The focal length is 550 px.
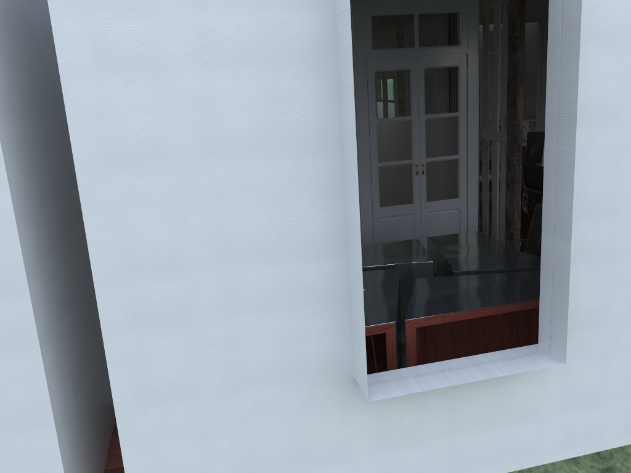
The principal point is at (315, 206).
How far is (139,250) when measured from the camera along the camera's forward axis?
85.1 inches

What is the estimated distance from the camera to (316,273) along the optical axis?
7.71 feet

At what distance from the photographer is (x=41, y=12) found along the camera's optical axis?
9.07 ft

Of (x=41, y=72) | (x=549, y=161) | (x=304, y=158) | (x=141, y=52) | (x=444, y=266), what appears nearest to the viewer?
(x=141, y=52)

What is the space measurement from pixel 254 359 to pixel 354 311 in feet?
1.57

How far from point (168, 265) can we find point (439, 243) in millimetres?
2756

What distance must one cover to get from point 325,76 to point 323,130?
216 millimetres

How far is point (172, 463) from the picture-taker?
7.82ft

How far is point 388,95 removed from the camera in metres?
5.26

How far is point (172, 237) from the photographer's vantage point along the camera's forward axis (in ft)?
7.16

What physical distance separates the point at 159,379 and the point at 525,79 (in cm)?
806

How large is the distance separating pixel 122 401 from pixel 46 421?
0.99 feet

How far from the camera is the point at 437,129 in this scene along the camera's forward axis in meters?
5.44

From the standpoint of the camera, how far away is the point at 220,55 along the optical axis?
2.08 meters

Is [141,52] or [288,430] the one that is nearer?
[141,52]

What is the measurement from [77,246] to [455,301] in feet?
7.21

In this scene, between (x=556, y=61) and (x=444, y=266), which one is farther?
(x=444, y=266)

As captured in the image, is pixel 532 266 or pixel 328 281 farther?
pixel 532 266

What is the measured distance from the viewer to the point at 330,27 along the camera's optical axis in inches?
84.6

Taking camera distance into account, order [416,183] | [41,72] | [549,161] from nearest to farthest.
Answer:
[549,161] < [41,72] < [416,183]

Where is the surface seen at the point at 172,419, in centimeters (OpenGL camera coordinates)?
(-61, -91, -234)

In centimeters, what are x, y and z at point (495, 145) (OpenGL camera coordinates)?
(189, 64, -573)

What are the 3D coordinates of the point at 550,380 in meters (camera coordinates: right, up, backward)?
(1.19, -0.88, -2.75)
